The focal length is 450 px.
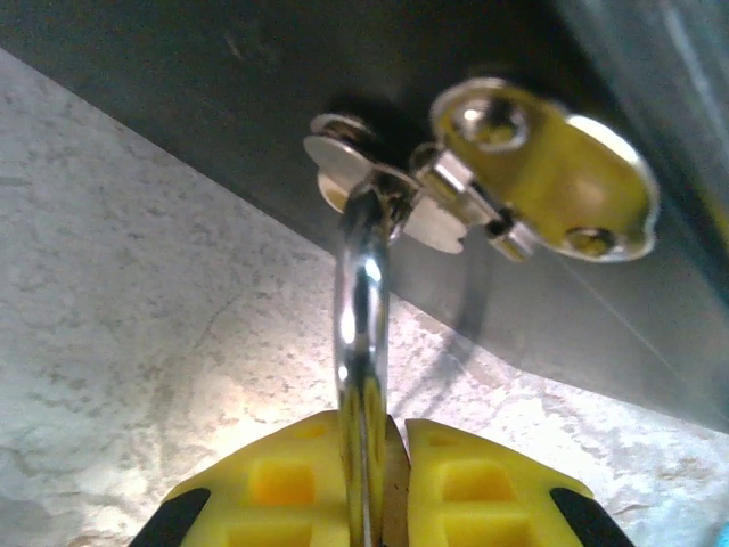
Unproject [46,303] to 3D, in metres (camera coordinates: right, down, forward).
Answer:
(-0.059, 0.005, 0.080)

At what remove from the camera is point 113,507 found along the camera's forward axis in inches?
3.52

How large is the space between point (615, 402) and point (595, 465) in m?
0.029

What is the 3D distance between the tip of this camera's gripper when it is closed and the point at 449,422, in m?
0.055

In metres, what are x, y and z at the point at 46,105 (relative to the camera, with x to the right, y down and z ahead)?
(-0.057, -0.030, 0.078)

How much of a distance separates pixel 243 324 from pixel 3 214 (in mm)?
48

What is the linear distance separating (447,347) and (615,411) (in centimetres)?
11.4

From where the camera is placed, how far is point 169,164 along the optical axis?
90mm

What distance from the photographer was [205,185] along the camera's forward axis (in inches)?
3.71

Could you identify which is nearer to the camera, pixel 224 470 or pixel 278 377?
pixel 224 470

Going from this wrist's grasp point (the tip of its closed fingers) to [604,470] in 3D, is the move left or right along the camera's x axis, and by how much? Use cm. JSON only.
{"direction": "right", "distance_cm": 10.4}

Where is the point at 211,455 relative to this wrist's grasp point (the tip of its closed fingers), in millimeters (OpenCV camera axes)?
(-37, 6, 7)

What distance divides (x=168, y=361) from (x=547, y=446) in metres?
0.144

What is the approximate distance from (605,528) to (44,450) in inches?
3.69

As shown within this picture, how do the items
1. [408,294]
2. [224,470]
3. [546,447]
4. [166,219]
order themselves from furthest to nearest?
[546,447] → [408,294] → [166,219] → [224,470]

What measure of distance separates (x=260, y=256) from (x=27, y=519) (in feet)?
0.214

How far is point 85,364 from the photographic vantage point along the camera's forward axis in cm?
8.5

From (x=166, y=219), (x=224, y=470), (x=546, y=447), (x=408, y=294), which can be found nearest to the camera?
(x=224, y=470)

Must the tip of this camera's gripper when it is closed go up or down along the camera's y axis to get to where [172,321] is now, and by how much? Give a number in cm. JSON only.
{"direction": "up", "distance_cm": 2.5}

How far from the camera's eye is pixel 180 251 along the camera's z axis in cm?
9.3

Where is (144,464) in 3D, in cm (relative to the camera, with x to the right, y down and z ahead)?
(-4.7, 3.9, 9.2)

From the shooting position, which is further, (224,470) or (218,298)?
(218,298)

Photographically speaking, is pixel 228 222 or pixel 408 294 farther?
pixel 408 294

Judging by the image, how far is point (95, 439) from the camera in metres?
0.087

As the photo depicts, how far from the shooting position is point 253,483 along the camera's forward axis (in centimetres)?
6.8

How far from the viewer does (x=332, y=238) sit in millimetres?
101

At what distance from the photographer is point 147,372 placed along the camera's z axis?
0.298ft
